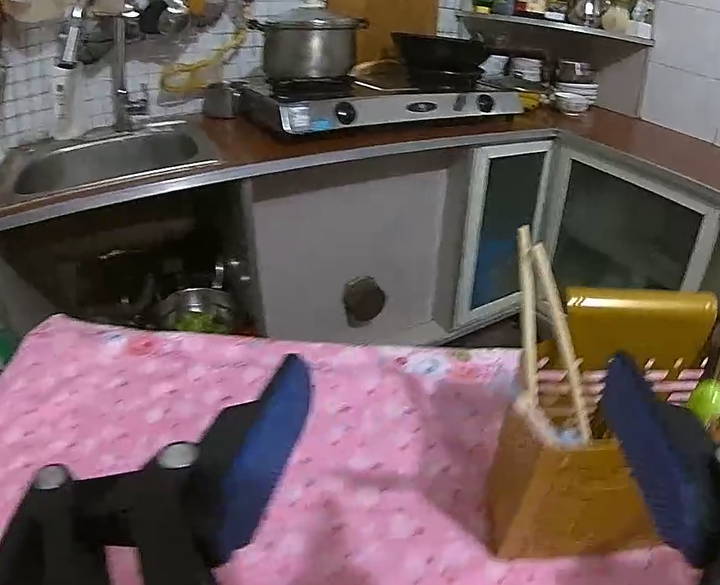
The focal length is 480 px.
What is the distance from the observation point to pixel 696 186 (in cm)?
92.7

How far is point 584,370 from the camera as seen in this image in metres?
0.275

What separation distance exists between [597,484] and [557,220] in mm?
1297

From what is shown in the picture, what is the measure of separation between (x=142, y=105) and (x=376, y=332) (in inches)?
36.16

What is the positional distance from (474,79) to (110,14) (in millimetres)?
1031

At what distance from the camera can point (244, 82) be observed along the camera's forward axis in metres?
1.259

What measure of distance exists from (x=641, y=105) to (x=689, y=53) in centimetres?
29.8

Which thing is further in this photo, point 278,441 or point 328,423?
point 328,423

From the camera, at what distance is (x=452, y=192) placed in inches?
50.38

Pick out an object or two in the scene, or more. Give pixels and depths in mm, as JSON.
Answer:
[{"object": "sink", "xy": [104, 161], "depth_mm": 940}, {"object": "orange utensil holder", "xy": [564, 491], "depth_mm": 228}, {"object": "pink cloth-covered table", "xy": [378, 583], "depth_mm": 269}]

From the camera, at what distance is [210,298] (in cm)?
125.8

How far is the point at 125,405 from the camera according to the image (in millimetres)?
389

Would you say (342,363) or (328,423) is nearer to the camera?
(328,423)

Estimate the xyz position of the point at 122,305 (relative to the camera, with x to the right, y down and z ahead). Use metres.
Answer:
(-0.674, 0.052, 1.247)

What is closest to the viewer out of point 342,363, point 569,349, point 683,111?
point 569,349

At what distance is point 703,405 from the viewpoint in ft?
0.596

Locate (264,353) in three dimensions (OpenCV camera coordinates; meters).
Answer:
(-0.092, 0.059, 0.457)

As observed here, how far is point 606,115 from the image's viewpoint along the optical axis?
1527 millimetres
